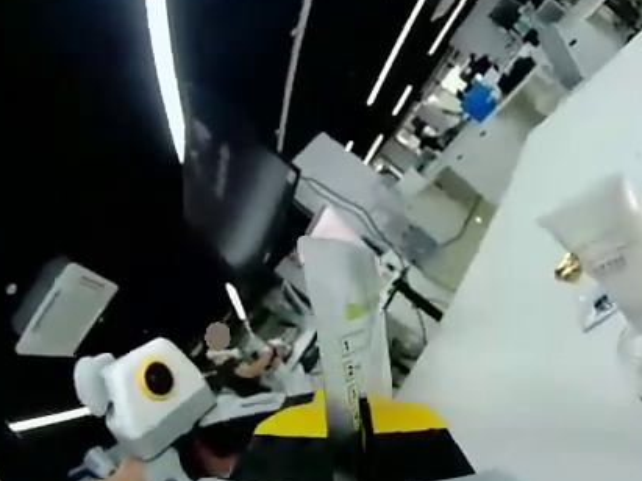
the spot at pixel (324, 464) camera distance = 6.7 centimeters
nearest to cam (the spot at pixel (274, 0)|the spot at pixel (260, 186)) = The spot at pixel (260, 186)
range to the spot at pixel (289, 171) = 64.7 centimeters
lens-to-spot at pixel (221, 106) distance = 68.2 centimeters
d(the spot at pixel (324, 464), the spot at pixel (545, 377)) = 34.5 centimeters
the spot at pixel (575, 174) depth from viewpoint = 50.2 centimeters
